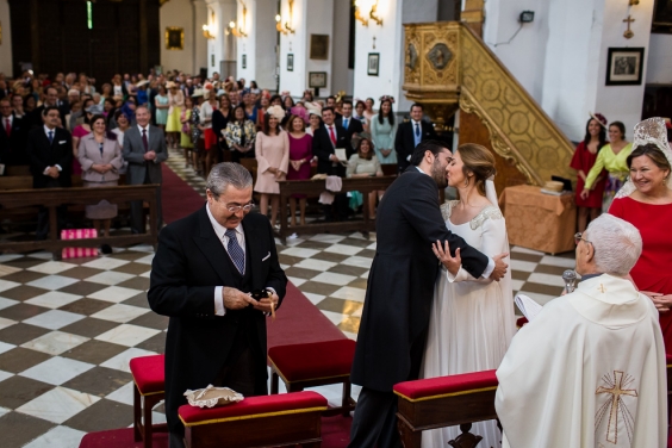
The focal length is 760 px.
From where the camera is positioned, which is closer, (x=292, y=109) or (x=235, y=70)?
(x=292, y=109)

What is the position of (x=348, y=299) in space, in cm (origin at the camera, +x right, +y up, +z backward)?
(12, -75, -755)

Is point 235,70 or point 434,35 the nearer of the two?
point 434,35

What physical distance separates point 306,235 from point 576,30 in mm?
4857

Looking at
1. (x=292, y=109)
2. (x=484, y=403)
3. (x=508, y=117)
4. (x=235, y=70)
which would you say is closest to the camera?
(x=484, y=403)

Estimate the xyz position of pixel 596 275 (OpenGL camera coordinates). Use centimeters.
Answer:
(97, -19, -284)

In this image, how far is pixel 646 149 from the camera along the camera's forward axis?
4250mm

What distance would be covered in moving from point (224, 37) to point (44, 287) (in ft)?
69.2

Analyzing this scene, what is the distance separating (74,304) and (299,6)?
12694 mm

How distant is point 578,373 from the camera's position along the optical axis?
8.99 ft

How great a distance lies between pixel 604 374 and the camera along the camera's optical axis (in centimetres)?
281

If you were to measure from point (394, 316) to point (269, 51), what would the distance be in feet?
65.8

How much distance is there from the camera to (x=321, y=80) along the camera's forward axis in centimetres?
1841

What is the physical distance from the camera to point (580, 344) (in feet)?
8.93

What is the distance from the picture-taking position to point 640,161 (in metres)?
4.25

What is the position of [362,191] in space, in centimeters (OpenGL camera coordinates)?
(35, 43, -1006)

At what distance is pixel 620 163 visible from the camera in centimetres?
876

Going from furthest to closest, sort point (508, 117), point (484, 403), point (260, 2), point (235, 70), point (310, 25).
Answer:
point (235, 70)
point (260, 2)
point (310, 25)
point (508, 117)
point (484, 403)

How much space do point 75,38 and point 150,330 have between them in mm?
25766

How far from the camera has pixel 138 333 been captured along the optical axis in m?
6.50

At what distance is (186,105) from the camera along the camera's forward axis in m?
17.4

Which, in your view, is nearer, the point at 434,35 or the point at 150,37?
the point at 434,35

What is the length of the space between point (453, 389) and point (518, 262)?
6.06 m
